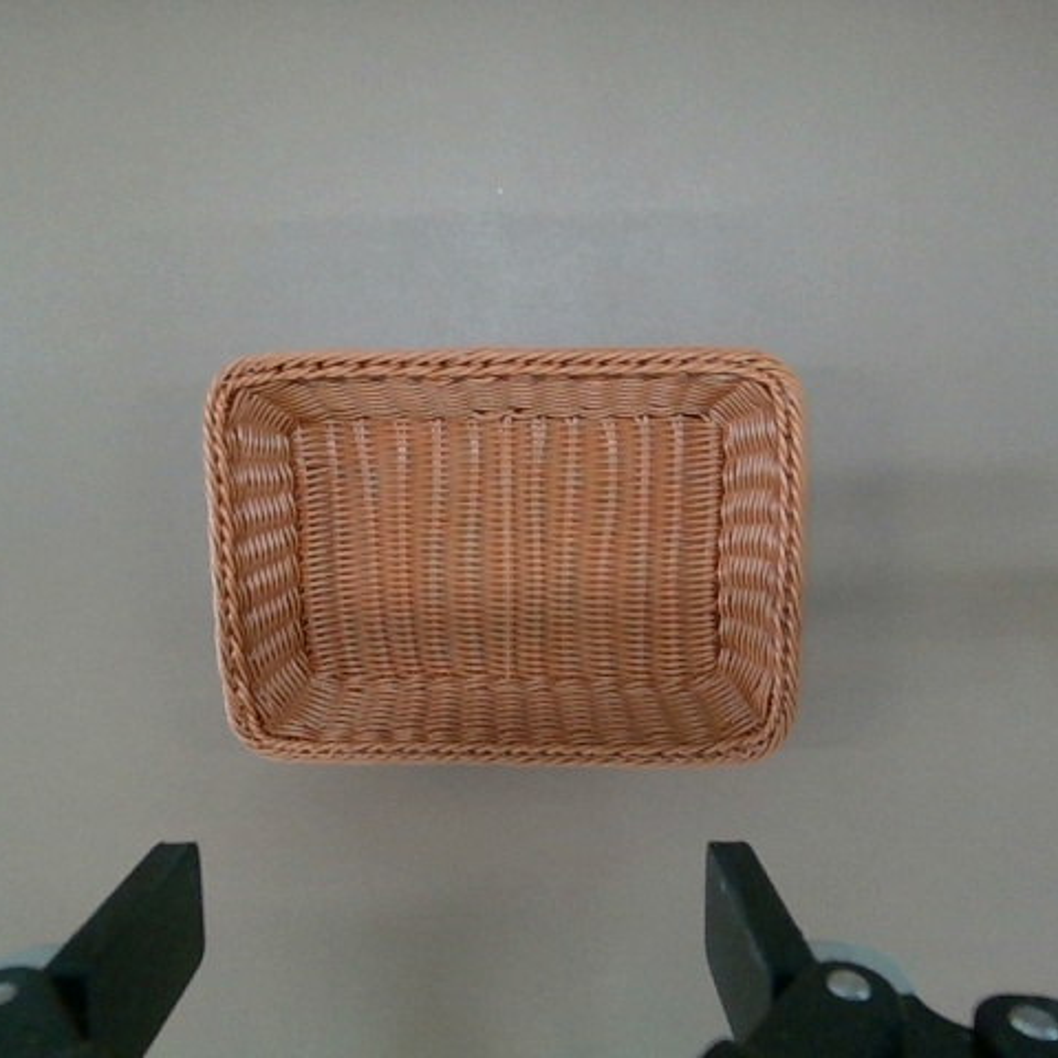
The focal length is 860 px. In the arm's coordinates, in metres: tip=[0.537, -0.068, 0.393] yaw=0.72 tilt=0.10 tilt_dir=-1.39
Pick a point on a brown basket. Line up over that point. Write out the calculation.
Brown basket: at (519, 556)
Spot straight below the gripper: (526, 527)
Offset right in the picture ~ -0.004 m
Offset up in the picture ~ -0.019 m
Picture right, in the arm's axes = (cos(yaw), sin(yaw)) = (cos(0.72), sin(0.72)) = (0.752, 0.659)
Picture up, in the arm's axes = (-sin(yaw), cos(yaw)) = (-0.659, 0.752)
Move = offset right * picture right + offset up * picture up = -0.004 * (0.752, 0.659) + (-0.019) * (-0.659, 0.752) = (0.010, -0.017) m
Target = tip + move = (0.537, -0.068) + (0.010, -0.017) = (0.547, -0.085) m
Distance to move = sqrt(0.010**2 + (-0.017)**2) = 0.01972 m
Lined up already (within 0.02 m)? 0.01972 < 0.02, so yes
